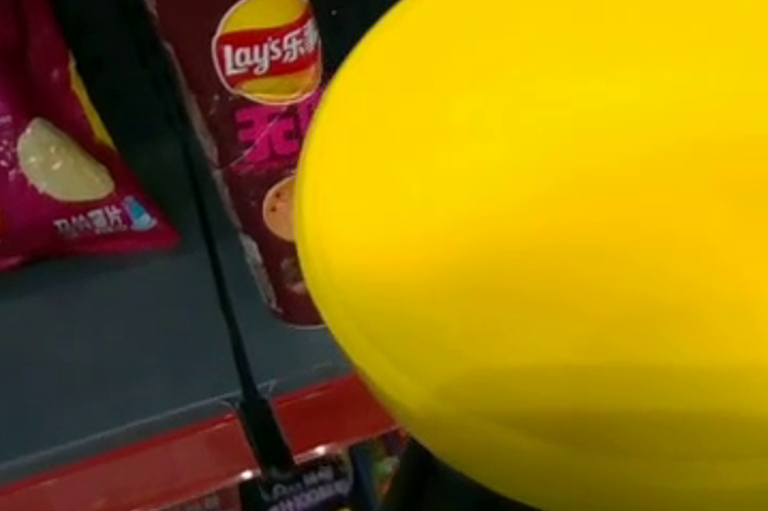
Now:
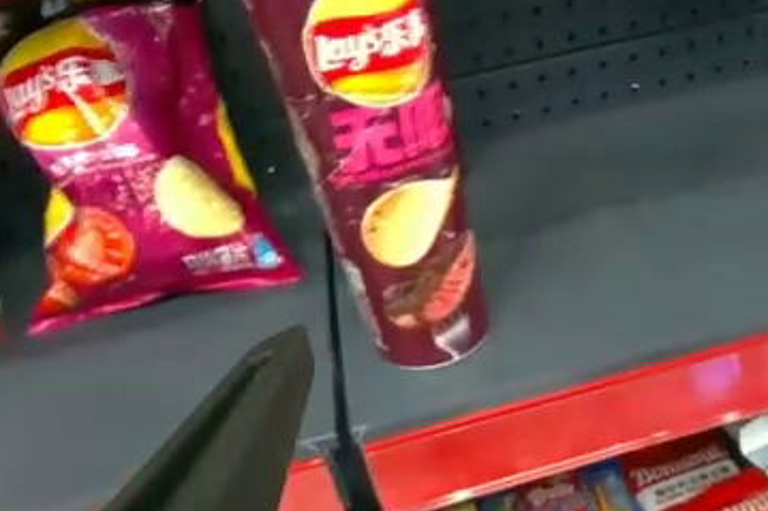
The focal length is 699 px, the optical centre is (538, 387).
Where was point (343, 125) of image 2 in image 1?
[246, 120]
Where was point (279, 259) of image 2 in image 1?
[154, 221]
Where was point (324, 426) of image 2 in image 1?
[230, 384]
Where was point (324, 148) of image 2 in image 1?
[226, 140]
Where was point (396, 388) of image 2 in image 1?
[294, 345]
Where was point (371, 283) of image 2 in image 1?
[268, 255]
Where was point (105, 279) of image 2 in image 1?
out of view
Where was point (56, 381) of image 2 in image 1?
out of view
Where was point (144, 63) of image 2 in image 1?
out of view
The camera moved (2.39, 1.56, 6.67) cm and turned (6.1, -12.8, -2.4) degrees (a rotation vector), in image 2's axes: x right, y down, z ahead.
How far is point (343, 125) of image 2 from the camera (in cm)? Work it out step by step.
Match in image 1: (246, 120)
Lens distortion: small
Without the rotation = (246, 120) rotated by (-6.1, 12.8, 2.4) degrees = (431, 208)
Shift in x = 431 − 343 = 88 px
Pixels from centre = 431 − 538 = -107 px
Depth = (focal length × move right − pixels from centre × move ahead) ÷ shift = (699 × 2.39 − (-107) × 6.67) ÷ 88 = (1670.61 − (-713.69)) ÷ 88 = 2384.3 ÷ 88 = 27.1 cm
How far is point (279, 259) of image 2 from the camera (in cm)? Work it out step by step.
Match in image 1: (154, 221)
Lens distortion: small
Without the rotation = (154, 221) rotated by (-6.1, 12.8, 2.4) degrees = (348, 298)
Shift in x = 348 − 279 = 69 px
Pixels from centre = 348 − 538 = -190 px
Depth = (focal length × move right − pixels from centre × move ahead) ÷ shift = (699 × 2.39 − (-190) × 6.67) ÷ 69 = (1670.61 − (-1267.3)) ÷ 69 = 2937.91 ÷ 69 = 42.6 cm
